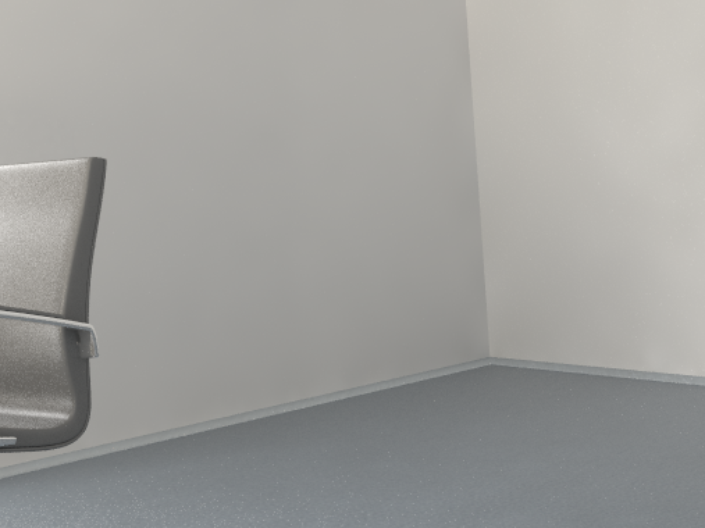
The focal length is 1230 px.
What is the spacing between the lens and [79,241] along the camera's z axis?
259 cm

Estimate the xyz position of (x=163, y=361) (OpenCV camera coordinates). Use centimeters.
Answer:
(-72, 37, 472)

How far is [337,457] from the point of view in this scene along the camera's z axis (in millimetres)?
4250

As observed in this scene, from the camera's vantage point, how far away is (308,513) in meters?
3.59

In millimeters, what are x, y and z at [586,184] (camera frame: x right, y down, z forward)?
(1025, -354, 5455)

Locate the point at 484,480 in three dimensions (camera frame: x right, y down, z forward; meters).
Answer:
(0.40, 0.66, 3.84)

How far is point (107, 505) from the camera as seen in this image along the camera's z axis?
12.5ft

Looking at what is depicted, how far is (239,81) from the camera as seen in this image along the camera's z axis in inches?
195

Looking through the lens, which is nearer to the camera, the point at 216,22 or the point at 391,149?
the point at 216,22

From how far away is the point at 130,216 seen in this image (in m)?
4.61

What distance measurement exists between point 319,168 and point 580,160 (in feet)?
3.84

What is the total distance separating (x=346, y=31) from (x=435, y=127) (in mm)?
676

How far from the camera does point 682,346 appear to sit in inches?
204

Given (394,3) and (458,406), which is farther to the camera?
(394,3)

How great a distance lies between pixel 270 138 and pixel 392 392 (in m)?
1.23

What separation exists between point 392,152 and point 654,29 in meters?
1.24

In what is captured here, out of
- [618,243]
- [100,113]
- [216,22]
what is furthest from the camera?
[618,243]

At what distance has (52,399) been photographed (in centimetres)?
261

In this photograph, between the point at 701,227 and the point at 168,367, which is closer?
the point at 168,367

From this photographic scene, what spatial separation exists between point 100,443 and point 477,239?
2193mm

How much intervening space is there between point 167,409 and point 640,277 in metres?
2.07

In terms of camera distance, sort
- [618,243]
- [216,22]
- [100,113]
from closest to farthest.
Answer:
[100,113]
[216,22]
[618,243]

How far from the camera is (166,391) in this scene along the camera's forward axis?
473 centimetres
